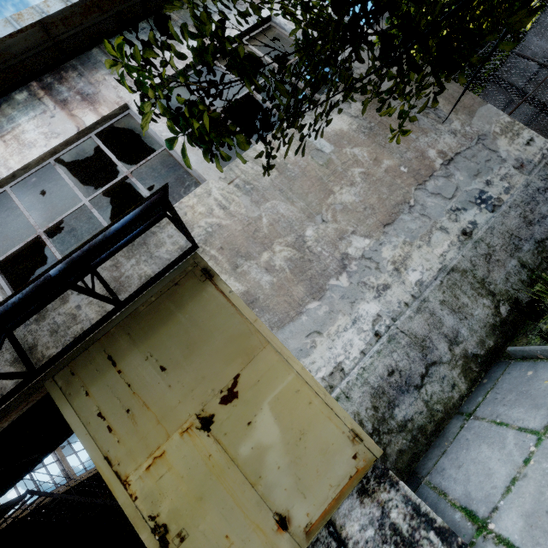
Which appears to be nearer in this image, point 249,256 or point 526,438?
point 526,438

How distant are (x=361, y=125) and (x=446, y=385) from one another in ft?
15.9

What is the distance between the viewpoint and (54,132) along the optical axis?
17.7 ft

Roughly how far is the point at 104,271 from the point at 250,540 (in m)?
4.27

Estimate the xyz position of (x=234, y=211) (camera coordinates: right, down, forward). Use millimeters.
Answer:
(-701, -1093, 4824)

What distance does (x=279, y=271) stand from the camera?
4.47 m

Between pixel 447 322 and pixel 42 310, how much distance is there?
628 cm

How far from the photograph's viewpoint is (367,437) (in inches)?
145

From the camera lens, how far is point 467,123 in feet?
17.9

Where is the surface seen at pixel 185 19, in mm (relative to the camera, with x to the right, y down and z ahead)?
(-2096, -6025, 6480)

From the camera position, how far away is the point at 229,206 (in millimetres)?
4859

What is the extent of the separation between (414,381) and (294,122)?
376 centimetres

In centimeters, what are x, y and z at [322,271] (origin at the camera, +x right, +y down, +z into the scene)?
(79, -3, 447)

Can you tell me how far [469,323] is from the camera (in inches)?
165

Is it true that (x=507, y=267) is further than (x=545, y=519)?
Yes

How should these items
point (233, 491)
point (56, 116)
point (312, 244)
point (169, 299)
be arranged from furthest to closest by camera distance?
point (56, 116) → point (312, 244) → point (169, 299) → point (233, 491)

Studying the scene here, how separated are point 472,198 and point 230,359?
5007 mm

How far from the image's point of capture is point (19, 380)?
3949 mm

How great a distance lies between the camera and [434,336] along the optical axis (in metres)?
4.14

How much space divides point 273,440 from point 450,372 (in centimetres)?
271

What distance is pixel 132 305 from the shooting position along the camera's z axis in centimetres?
427

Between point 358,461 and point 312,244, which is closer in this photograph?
point 358,461

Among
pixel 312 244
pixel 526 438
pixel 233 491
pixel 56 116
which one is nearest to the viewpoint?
pixel 526 438
